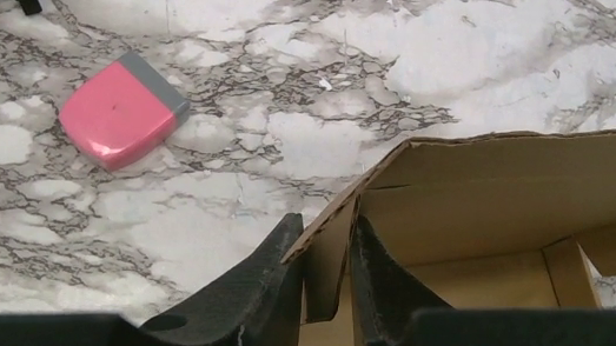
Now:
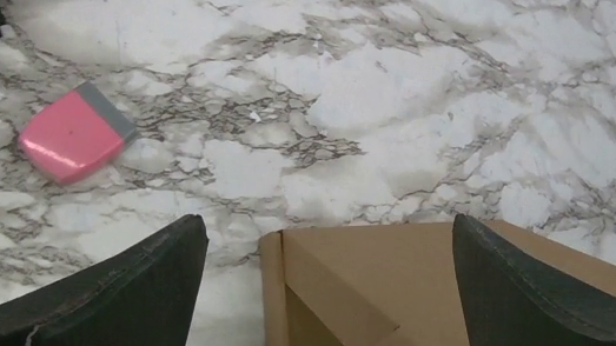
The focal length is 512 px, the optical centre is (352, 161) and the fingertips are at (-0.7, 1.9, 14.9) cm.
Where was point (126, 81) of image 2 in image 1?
[177, 52]
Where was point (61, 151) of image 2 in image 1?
[104, 129]
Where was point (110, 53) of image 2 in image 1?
[158, 23]
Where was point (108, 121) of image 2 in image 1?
[157, 94]
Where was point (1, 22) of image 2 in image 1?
out of view
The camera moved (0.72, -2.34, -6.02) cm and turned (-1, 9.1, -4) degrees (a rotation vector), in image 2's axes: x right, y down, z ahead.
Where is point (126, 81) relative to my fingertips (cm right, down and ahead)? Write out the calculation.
In image 1: (177, 52)
Lens distortion: small
Without the rotation = (177, 52) rotated by (1, -9.1, 4) degrees = (88, 19)
Shift in y = 19 - 81 = -62 px
Pixels from centre = 19 - 161 = -142 px
Depth = (focal length · move down - pixels from centre · move ahead) / shift = (512 · (-2.34) - (-142) · (-6.02)) / (-62) = (-1198.08 - 854.84) / (-62) = -2052.92 / (-62) = 33.1 cm
Right of the camera = (x - centre x) · depth / focal length = (126 - 352) · 33.1 / 512 = -14.6 cm
Down from the camera = (y - centre y) · depth / focal length = (81 - 161) · 33.1 / 512 = -5.2 cm
Offset = (right, down, depth) - fingertips = (-14.6, -5.2, 33.1) - (-0.7, 1.9, 14.9) = (-13.9, -7.1, 18.2) cm
Would closing now pinch that exact spot? no
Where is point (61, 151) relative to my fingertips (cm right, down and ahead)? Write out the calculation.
In image 1: (104, 129)
Lens distortion: small
Without the rotation = (104, 129) rotated by (1, -9.1, 4) degrees = (-3, 94)
Shift in x = -3 - 61 = -64 px
Pixels from centre = -3 - 352 = -355 px
Depth = (focal length · move right - pixels from centre · move ahead) / shift = (512 · 0.72 - (-355) · (-6.02)) / (-64) = (368.64 - 2137.1) / (-64) = -1768.46 / (-64) = 27.6 cm
Right of the camera ≈ -15.8 cm
Down from the camera ≈ -0.6 cm
Offset = (right, down, depth) - fingertips = (-15.8, -0.6, 27.6) - (-0.7, 1.9, 14.9) = (-15.1, -2.5, 12.7) cm
Would closing now pinch that exact spot? no
